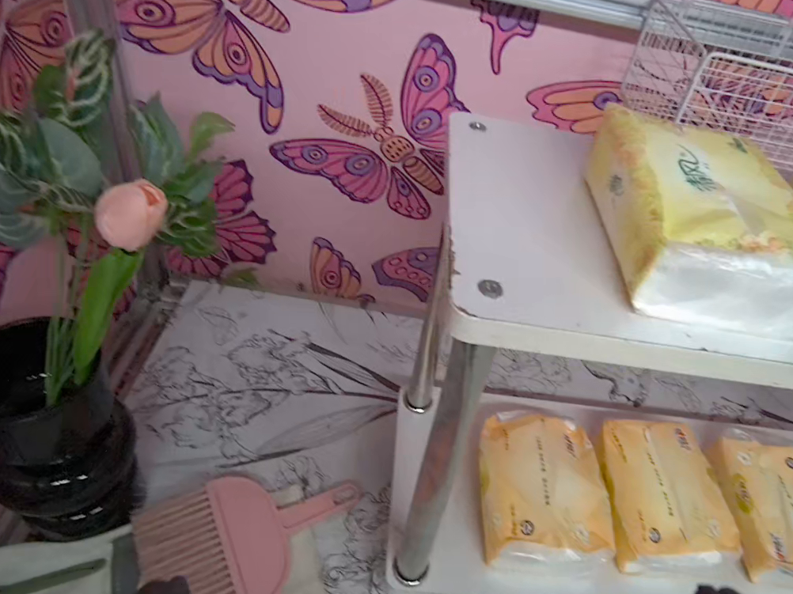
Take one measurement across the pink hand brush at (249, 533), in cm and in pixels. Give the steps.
True span: about 11.2 cm
Opposite edges: (218, 478), (281, 591)
Span in the image = sqrt((281 - 218)^2 + (591 - 478)^2) = 129 px
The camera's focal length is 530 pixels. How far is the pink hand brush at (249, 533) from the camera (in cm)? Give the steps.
Depth = focal length * true span / span in the image = 530 * 11.2 / 129 = 46.0 cm
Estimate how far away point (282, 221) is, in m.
0.67
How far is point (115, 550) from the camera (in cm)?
45.1
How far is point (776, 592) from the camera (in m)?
0.47
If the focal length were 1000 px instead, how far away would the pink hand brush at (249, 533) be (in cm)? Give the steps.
Depth = focal length * true span / span in the image = 1000 * 11.2 / 129 = 86.8 cm
